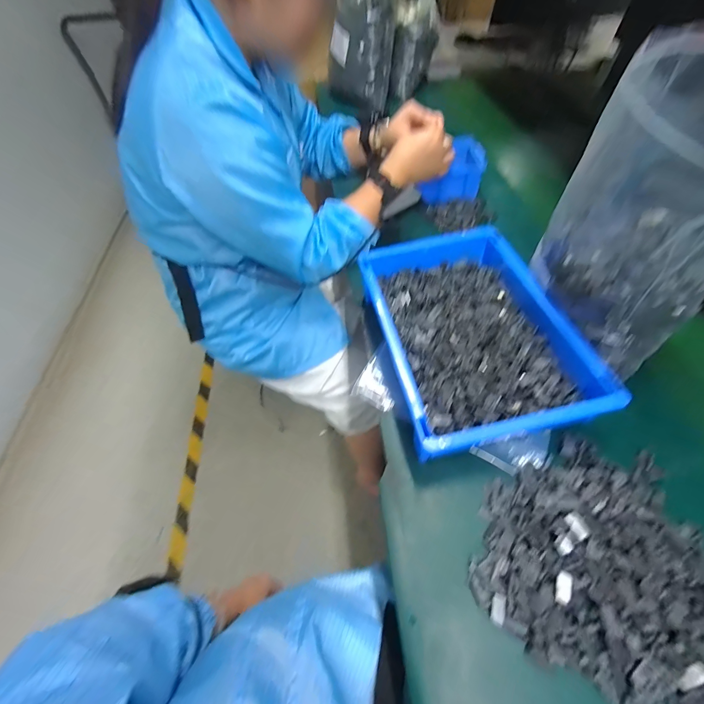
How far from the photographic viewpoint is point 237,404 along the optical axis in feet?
4.057

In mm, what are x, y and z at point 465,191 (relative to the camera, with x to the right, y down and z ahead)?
(219, -310, 671)

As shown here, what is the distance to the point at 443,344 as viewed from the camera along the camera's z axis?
0.436 metres

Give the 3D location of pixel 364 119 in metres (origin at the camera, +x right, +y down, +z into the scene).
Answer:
(0.025, -0.482, 0.721)

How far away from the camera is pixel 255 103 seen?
47.3cm

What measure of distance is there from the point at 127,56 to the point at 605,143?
65.3cm

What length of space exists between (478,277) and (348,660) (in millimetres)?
483

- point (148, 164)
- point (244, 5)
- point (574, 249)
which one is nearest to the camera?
point (574, 249)

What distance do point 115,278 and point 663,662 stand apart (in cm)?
215.0

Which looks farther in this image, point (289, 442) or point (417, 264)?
point (289, 442)

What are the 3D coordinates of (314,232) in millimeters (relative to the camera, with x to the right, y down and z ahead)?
(-59, -189, 550)

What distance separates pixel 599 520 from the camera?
0.326 m

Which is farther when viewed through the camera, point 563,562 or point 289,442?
point 289,442

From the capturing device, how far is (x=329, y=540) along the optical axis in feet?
3.356

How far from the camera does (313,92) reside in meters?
1.198

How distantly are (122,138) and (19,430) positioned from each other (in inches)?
51.98

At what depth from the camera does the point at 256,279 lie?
2.278 ft

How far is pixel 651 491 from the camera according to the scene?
343 mm

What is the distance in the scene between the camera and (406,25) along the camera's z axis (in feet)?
3.083

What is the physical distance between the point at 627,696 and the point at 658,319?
33.2 centimetres

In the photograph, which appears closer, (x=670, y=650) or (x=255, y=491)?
(x=670, y=650)

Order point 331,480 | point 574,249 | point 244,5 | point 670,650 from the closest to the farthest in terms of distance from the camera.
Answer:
point 670,650 < point 574,249 < point 244,5 < point 331,480

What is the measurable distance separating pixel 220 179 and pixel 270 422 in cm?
87.8
